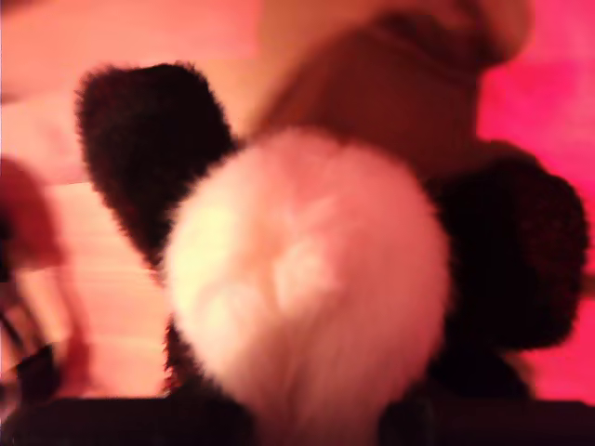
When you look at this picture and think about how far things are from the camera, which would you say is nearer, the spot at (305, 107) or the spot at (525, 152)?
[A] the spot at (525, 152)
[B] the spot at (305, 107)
[A] the spot at (525, 152)
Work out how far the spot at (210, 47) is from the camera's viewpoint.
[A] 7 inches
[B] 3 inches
[A] 7 inches
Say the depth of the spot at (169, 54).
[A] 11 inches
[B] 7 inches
[B] 7 inches
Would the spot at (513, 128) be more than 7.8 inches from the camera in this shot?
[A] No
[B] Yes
[A] No
